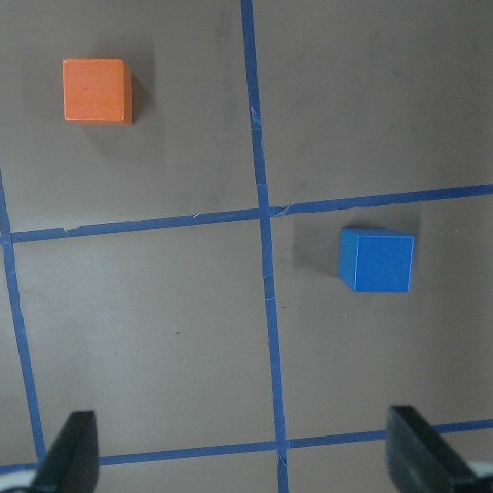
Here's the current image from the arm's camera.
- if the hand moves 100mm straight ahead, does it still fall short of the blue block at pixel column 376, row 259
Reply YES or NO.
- YES
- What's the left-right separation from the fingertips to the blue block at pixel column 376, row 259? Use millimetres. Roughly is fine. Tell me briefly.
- Around 134mm to the right.
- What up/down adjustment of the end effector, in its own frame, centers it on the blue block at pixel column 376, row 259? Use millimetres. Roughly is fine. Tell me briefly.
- Looks like 19mm up.
